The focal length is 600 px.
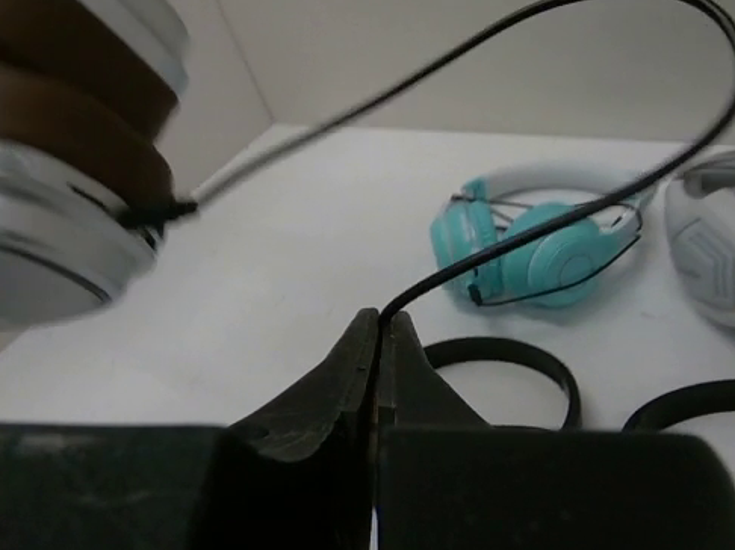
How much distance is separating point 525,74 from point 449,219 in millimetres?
252

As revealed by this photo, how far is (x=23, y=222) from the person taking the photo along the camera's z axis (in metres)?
0.151

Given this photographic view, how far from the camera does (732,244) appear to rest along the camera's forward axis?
353 mm

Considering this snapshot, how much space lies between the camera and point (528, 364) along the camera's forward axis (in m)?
0.439

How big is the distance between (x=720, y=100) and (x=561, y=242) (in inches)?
10.22

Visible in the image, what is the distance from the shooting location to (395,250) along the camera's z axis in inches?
23.72

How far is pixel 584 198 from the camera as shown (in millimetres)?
564

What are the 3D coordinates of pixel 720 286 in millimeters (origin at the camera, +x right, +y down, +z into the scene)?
(227, 8, 366)

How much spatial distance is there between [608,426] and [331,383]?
1.130ft

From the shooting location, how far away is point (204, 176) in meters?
0.868

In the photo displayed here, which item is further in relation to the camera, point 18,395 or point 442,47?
point 442,47

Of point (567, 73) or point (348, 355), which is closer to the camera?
point (348, 355)

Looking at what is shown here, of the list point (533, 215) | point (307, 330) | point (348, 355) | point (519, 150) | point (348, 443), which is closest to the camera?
point (348, 443)

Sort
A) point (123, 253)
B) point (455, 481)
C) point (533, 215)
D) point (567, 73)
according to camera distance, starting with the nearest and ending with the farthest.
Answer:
point (455, 481)
point (123, 253)
point (533, 215)
point (567, 73)

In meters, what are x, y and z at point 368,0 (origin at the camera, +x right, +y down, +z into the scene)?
(0.001, -0.322, 0.683)

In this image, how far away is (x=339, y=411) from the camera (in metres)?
0.085

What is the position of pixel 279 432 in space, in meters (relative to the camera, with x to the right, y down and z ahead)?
(-0.011, 0.020, 0.076)

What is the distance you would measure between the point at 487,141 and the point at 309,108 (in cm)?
30.2

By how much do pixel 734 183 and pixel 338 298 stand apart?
0.353 metres

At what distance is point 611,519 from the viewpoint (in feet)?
0.100

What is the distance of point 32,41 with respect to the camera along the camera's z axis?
16.2 cm

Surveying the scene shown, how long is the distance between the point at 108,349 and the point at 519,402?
430 mm

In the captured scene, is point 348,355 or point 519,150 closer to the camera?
point 348,355
